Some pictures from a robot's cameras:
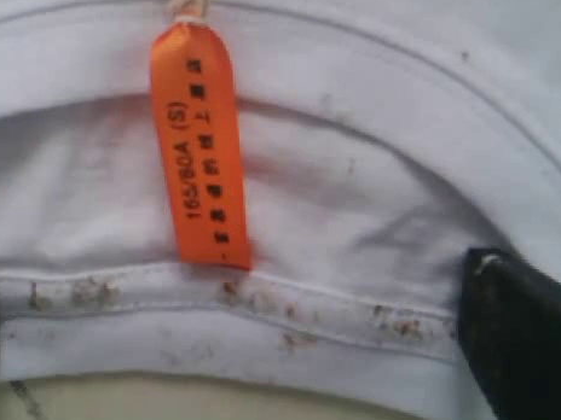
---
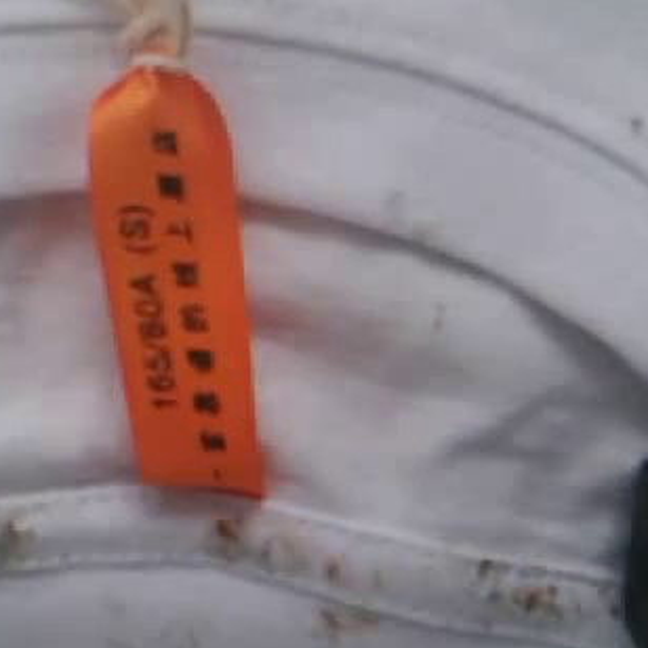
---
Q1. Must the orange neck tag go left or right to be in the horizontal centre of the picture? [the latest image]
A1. Right.

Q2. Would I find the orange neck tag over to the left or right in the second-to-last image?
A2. Left.

